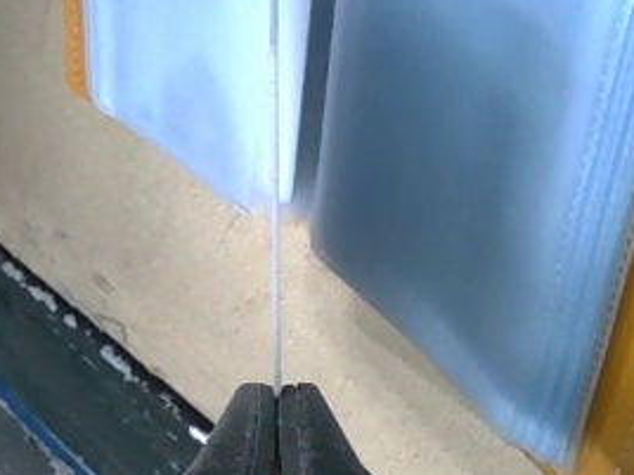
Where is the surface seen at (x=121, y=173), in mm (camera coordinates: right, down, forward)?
(-48, -15, 250)

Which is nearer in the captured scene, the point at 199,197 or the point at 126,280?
the point at 199,197

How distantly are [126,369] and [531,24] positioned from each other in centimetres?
18.9

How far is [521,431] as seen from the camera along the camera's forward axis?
15.0cm

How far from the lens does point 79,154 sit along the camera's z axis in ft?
0.85

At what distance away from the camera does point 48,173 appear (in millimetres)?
277

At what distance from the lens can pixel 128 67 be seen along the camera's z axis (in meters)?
0.21

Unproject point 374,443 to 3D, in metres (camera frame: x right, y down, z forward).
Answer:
(0.012, 0.044, 0.218)

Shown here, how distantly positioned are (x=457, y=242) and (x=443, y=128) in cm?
1.7

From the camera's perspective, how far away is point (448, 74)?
0.14 meters

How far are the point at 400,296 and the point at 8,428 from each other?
0.23 meters

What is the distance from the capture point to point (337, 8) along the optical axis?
16.3cm

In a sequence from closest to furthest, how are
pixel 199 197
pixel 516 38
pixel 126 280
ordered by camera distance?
pixel 516 38 < pixel 199 197 < pixel 126 280

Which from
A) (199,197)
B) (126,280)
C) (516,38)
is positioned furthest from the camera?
(126,280)

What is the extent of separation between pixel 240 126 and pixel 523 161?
72 mm

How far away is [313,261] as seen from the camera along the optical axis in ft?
0.69

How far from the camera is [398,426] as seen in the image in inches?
8.29

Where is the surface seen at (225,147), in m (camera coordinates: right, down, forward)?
(-0.017, -0.017, 0.195)

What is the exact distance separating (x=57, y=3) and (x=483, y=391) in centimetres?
14.4

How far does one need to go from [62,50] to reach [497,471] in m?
0.14

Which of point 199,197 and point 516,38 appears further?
point 199,197

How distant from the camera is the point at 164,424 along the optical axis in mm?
278
